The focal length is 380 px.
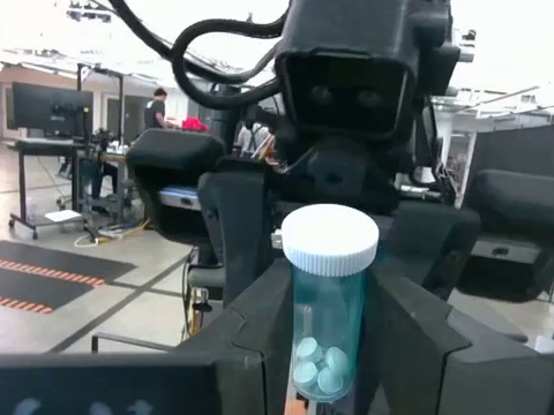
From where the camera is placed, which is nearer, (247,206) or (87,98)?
(247,206)

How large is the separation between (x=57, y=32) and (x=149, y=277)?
3590 mm

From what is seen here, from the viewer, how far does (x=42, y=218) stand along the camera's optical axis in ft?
12.362

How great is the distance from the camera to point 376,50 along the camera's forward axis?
0.122 m

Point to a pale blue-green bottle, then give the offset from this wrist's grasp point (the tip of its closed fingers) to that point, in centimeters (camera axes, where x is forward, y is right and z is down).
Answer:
(329, 310), offset (-0.7, -0.1, 0.8)

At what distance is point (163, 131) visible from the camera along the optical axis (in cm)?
17.5

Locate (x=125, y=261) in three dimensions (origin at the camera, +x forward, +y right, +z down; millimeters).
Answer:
(3321, -1323, 469)

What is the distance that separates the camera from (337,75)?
0.132 metres

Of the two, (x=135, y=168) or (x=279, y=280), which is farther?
(x=135, y=168)

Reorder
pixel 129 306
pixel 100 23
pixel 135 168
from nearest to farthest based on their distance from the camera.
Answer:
pixel 135 168 → pixel 129 306 → pixel 100 23

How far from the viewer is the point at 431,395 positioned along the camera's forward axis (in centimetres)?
6.3

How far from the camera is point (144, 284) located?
2.940m

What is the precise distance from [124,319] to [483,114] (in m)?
4.410

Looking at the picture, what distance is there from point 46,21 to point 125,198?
2483mm

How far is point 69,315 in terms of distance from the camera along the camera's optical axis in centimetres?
240.2

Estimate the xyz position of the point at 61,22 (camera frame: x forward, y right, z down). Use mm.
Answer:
(4672, -2623, -2262)

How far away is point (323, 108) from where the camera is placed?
0.148 m

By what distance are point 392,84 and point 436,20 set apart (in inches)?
0.99
